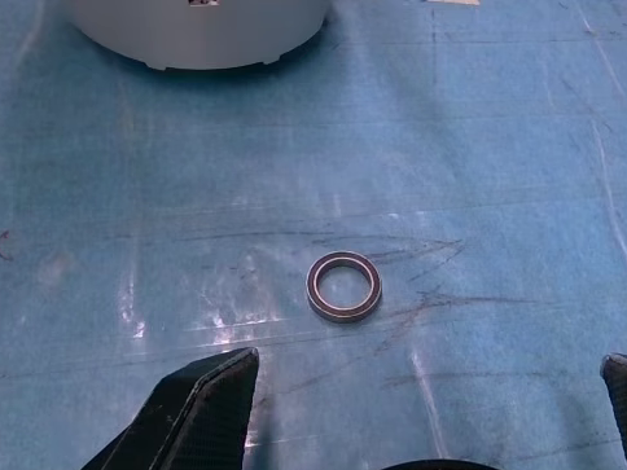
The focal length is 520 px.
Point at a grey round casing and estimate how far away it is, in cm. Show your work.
Position in the image: (162, 33)
Edge pixels: (87, 34), (314, 34)
Size in the image = 314 − 87 = 227 px
Physical size ≈ 7.2 cm
Distance = focal length × physical size / size in the image = 520 × 7.2 / 227 = 16.5 cm
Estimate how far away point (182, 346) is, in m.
0.128
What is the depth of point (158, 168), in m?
0.150
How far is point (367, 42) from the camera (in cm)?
18.7
